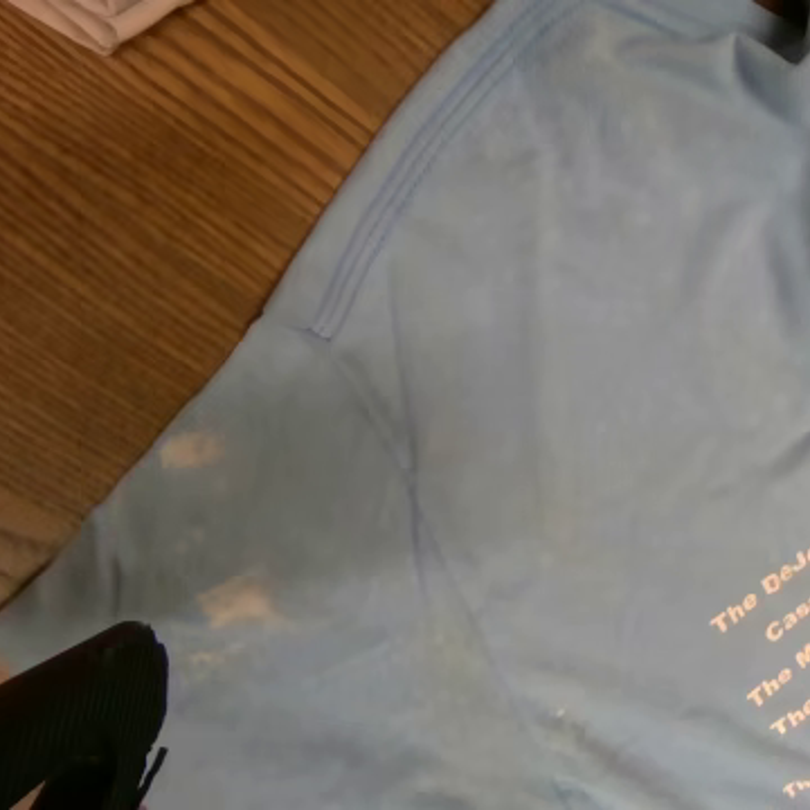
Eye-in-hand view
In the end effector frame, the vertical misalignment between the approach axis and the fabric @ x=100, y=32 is 7.7 cm up.
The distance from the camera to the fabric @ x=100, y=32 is 20.7 cm.
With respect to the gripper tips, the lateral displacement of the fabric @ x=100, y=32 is 11.8 cm to the left.
